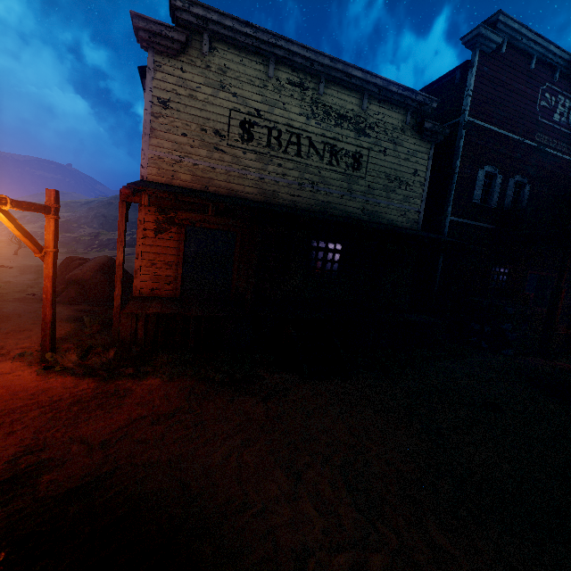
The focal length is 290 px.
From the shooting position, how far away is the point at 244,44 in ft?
26.9

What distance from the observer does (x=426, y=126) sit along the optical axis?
10.5 meters

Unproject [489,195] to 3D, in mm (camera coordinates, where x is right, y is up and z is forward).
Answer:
(9115, 4009, 12766)

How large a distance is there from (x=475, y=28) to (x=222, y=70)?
10.2 meters

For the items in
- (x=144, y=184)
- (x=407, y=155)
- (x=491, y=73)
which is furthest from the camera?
(x=491, y=73)

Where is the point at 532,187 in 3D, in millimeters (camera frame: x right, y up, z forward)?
(11692, 4630, 13531)

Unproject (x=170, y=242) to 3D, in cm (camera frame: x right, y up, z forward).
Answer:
(-337, 127, 838)

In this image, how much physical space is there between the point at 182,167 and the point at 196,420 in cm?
685

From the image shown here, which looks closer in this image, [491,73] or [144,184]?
[144,184]

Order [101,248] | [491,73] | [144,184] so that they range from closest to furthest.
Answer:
1. [144,184]
2. [491,73]
3. [101,248]

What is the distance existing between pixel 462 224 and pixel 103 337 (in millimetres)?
13878

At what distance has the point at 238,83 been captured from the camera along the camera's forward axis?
8391mm

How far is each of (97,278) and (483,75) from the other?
56.2ft

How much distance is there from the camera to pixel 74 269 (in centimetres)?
1112

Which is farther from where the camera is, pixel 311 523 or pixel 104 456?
pixel 104 456

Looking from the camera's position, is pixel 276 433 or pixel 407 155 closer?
pixel 276 433

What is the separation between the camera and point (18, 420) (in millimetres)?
3975

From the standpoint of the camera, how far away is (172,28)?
7352 millimetres

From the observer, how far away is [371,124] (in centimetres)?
1007

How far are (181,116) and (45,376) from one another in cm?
713

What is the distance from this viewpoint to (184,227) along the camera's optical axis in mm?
8328

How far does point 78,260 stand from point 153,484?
37.4 feet

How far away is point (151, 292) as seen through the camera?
8.39 metres
